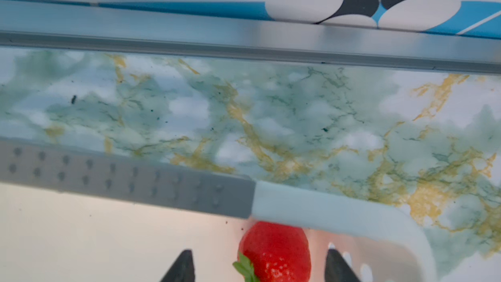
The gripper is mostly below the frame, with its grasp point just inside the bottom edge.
What is the projected distance from the fingertips to the single red strawberry seen at (277, 264) along the approach direction? I need it in inches. Return JSON.
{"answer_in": 0.8}
How far laterally do the gripper fingers have to travel to be aligned with the single red strawberry seen at (277, 264)? I need it in inches. Return JSON. Use signs: + is left.
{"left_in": -0.5}
